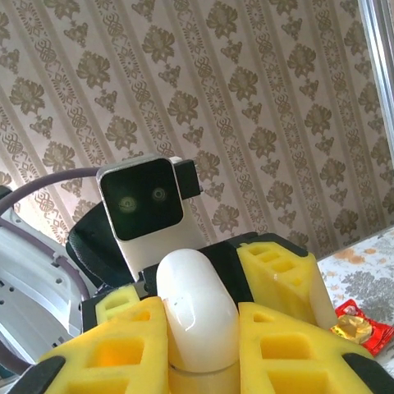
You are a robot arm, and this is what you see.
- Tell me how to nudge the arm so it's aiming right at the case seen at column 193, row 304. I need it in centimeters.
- You'd go 0.3 cm to the left and 1.3 cm up.
